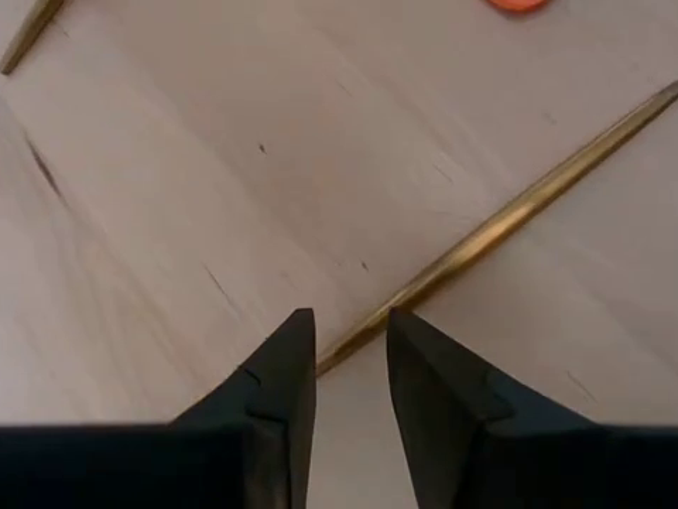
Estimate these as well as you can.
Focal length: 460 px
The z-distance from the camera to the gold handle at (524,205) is 12 cm.
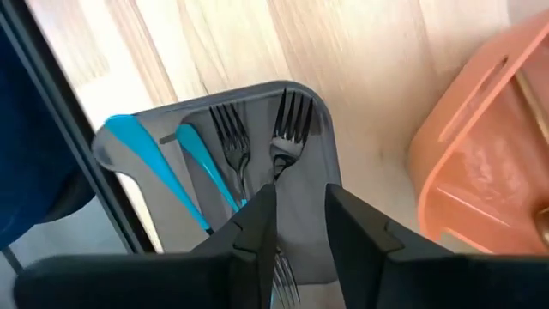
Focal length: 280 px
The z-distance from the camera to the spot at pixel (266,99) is 22 cm.
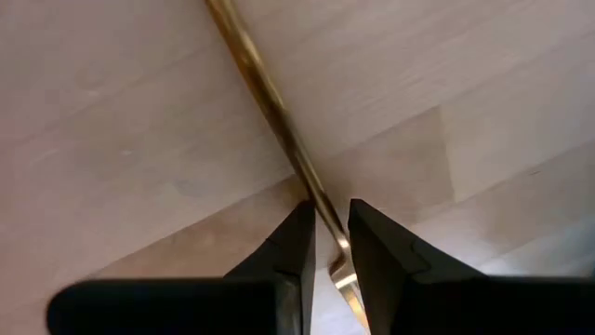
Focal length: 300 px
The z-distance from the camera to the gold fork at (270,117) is 9 cm.
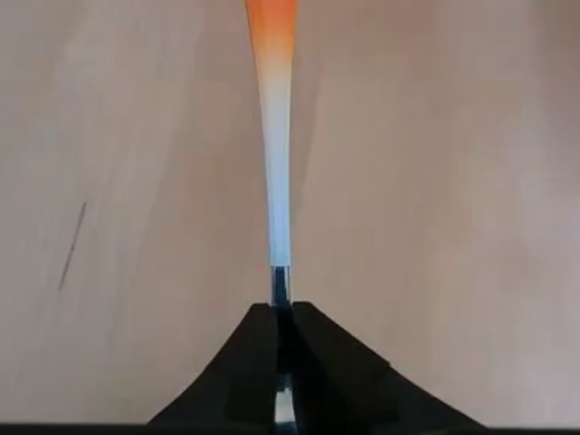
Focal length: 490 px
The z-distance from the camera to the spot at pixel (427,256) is 17 cm.
